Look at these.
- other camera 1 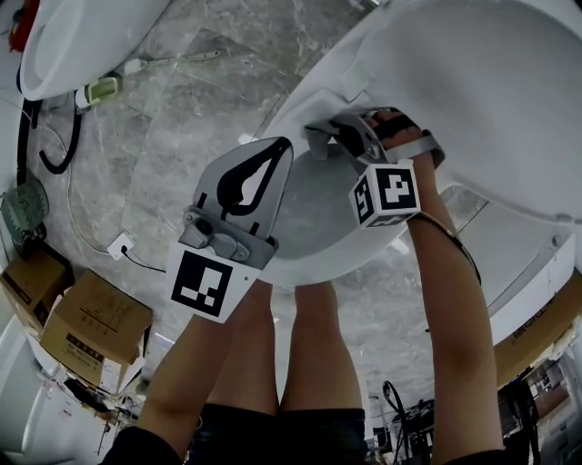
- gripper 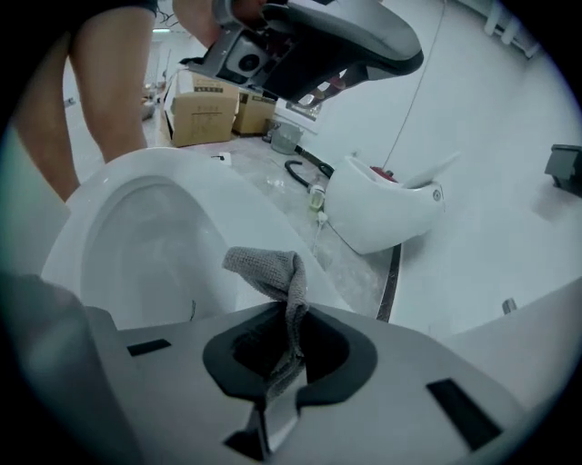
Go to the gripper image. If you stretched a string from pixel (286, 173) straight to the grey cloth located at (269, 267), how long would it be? 127.2 centimeters
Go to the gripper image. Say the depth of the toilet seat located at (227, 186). 17.6 centimeters
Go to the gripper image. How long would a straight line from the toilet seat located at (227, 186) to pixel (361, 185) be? 71.5 centimeters
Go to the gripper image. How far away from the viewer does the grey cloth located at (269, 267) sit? 10.3 centimeters
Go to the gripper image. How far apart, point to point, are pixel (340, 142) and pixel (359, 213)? 111.8 centimeters
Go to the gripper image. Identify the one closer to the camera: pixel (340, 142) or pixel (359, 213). pixel (359, 213)
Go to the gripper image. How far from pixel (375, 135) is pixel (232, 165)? 140.9 centimeters
